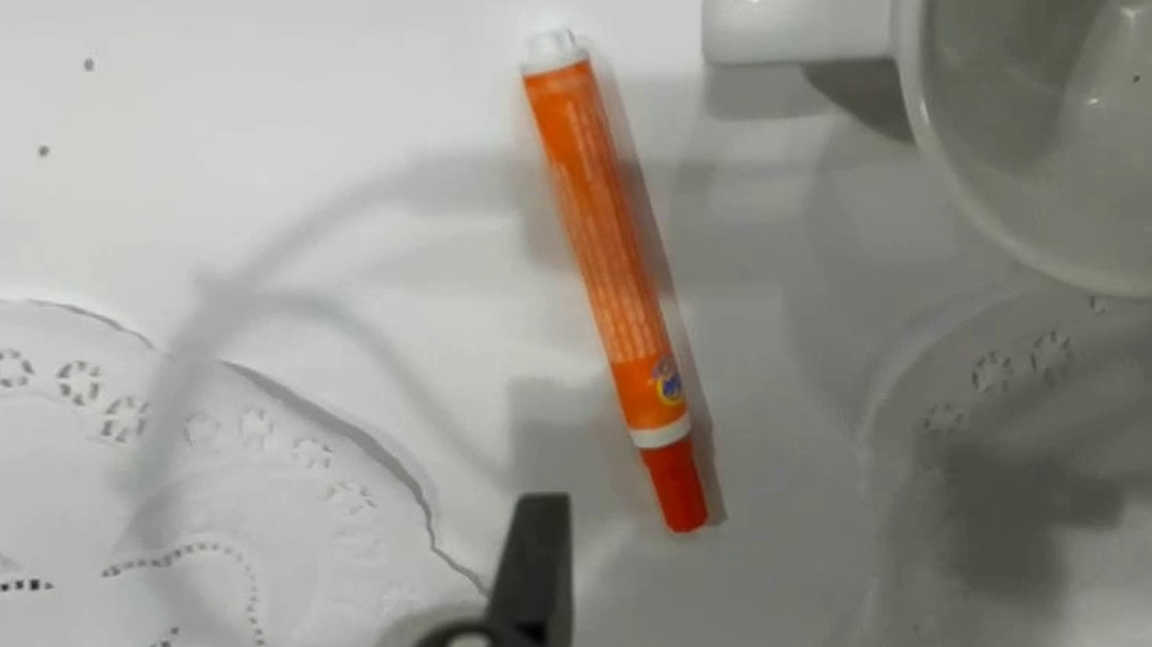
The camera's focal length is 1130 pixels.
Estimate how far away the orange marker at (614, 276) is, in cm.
29.2
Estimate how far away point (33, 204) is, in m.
0.284
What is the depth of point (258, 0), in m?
0.263
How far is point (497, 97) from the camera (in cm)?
27.0
